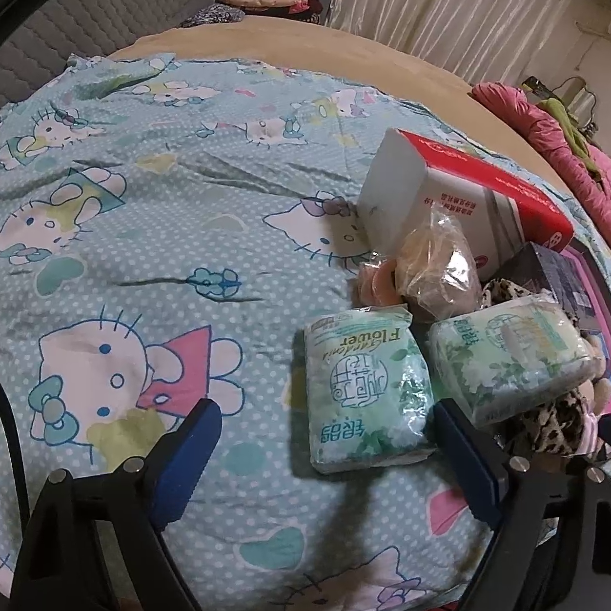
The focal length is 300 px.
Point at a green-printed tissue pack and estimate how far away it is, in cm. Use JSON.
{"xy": [370, 398], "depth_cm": 11.9}
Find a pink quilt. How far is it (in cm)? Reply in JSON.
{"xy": [540, 130], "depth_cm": 68.7}
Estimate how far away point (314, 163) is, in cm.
24.8
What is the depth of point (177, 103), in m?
0.25
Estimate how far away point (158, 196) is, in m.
0.18
